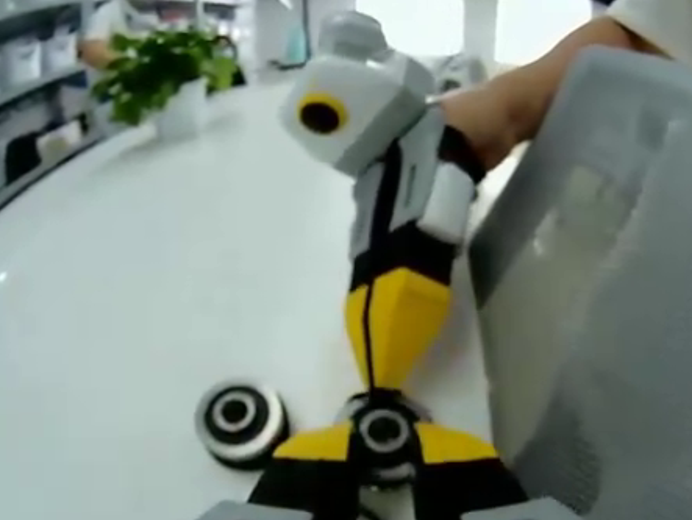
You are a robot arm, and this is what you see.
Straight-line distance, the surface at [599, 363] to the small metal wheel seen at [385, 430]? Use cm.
Straight line: 11.3 cm.
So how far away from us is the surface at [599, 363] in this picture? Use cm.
Approximately 12.6 cm.
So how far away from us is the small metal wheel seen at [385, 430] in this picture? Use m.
It's 0.121 m away.
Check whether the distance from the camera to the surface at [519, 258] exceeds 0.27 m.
no
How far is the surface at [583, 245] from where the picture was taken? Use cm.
That's 15.7 cm.
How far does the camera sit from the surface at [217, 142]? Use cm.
Around 58.9 cm.
